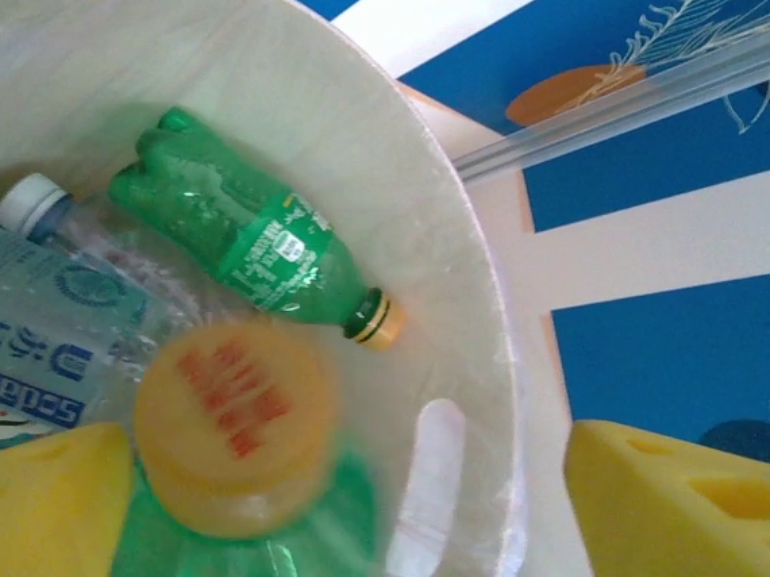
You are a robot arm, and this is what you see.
If the green-labelled bottle located at x=258, y=238 were shoved sideways into the white cap located at x=33, y=197, which side of the green-labelled bottle located at x=258, y=238 would take the hit, right or left, as the camera sees it? left
If crop_x is updated from the white cap located at x=33, y=197's center x to the green-labelled bottle located at x=258, y=238's center x, does the crop move toward the right or left? right
If only the right half of the picture were kept, would the part of the bin located at x=54, y=39 be cropped out? yes
